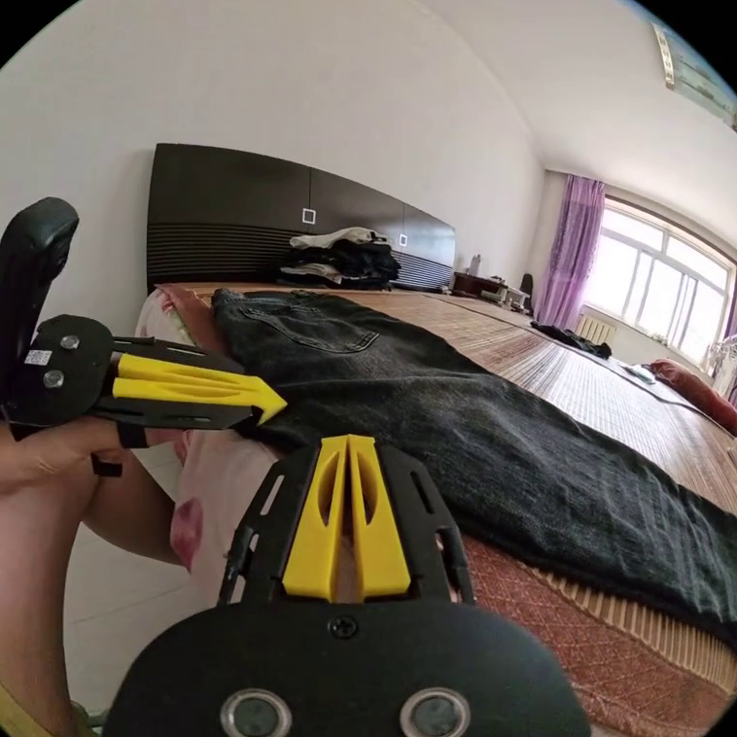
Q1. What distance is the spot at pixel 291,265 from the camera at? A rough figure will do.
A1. 127 cm, roughly.

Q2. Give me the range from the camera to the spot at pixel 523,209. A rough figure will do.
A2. 325 cm from the camera.

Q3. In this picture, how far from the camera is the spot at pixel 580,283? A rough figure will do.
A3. Roughly 330 cm.

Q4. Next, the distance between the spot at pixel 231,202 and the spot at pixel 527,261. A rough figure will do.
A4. They're about 431 cm apart.

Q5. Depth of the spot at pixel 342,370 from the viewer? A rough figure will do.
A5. 33 cm.

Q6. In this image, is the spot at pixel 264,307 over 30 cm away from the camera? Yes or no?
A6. yes

